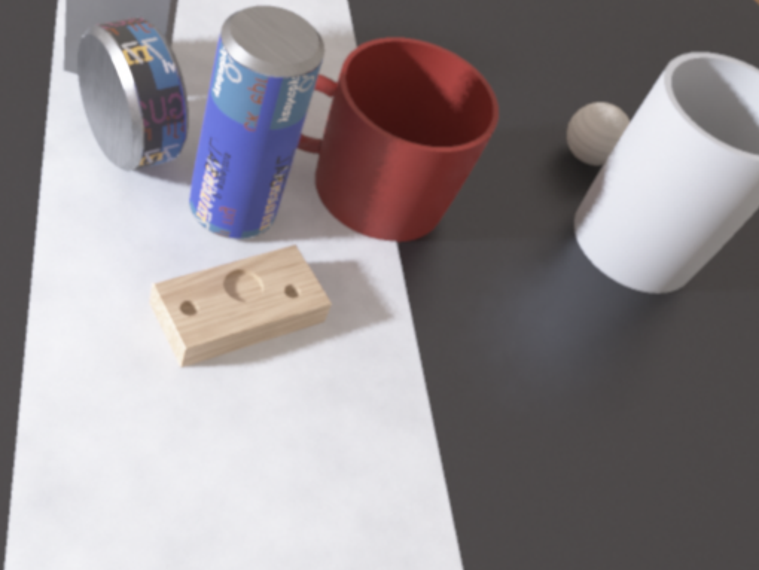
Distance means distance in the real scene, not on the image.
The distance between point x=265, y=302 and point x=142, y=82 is 136 mm.
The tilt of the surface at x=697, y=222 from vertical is 1 degree.
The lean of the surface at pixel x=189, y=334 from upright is 89 degrees.
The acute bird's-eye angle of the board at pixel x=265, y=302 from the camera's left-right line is 31 degrees.
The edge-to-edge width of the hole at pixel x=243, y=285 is 22 mm.
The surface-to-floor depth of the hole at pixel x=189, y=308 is 5 mm.
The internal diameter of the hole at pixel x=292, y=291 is 9 mm.
